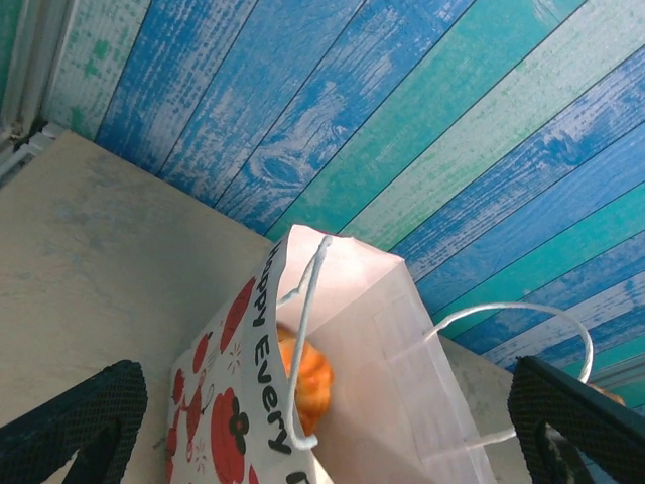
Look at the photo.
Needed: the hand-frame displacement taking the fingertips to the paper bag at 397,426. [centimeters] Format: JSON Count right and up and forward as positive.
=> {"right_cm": 6, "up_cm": -20, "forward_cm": 14}
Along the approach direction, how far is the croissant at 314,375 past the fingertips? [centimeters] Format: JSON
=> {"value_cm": 19}
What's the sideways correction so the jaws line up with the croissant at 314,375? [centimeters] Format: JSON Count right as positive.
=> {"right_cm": -1}
